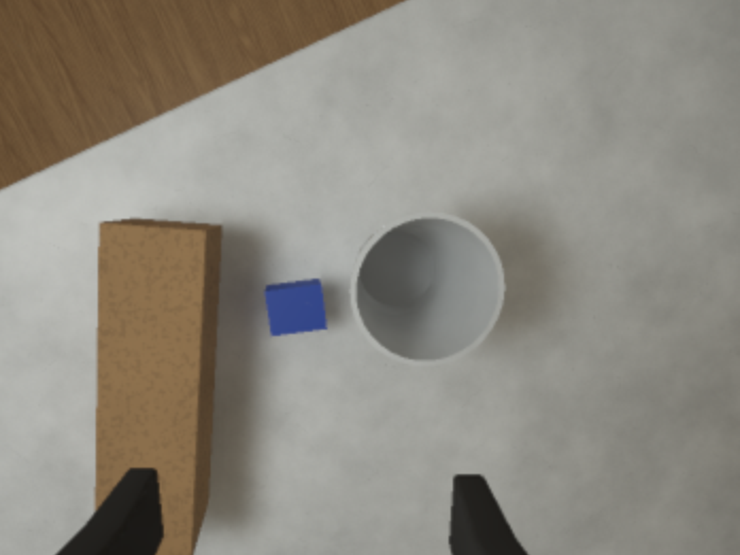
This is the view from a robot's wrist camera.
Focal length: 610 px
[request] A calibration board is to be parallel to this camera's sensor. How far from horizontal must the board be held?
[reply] 10°
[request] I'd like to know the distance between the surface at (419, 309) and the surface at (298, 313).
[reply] 8.2 centimetres
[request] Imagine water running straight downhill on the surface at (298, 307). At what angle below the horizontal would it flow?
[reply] 0°
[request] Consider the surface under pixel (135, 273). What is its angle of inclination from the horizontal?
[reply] 0°
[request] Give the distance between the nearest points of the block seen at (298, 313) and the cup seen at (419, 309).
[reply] 2.1 centimetres
